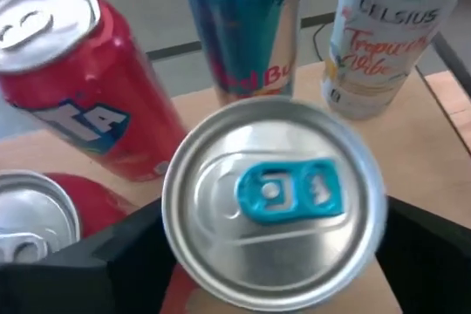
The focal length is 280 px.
Question: If the Celsius slides right in the image, does the sideways gap between it and the Red Bull get smaller?
Answer: no

Question: To move the view from the Red Bull over to the Celsius, should the frame pan left or right?
Answer: right

